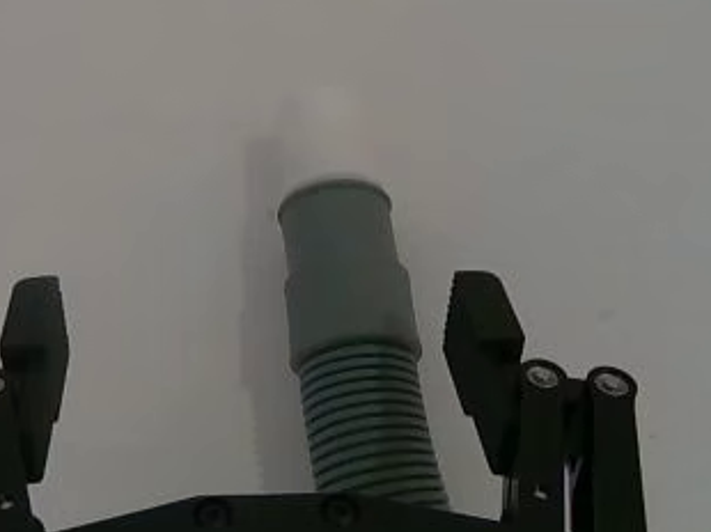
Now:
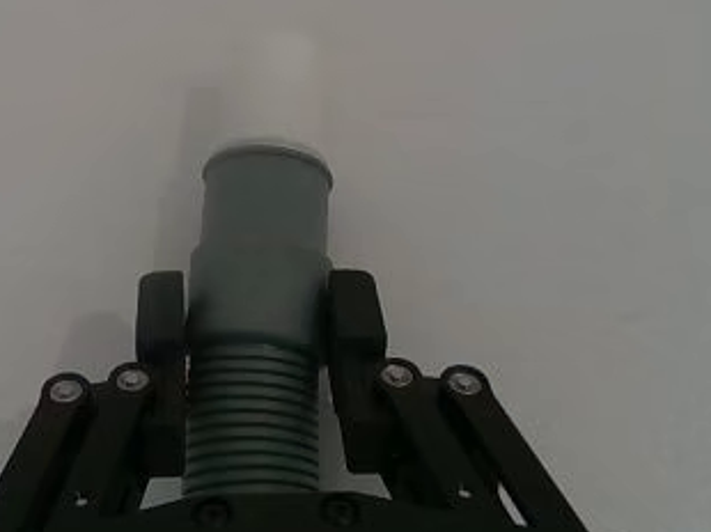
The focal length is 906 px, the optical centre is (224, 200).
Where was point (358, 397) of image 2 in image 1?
moved
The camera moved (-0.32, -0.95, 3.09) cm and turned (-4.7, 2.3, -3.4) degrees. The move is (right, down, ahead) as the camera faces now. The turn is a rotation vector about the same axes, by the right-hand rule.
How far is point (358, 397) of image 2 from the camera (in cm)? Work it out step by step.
Same point in image 1: it moved, so can't triangulate
Depth ≈ 14.0 cm
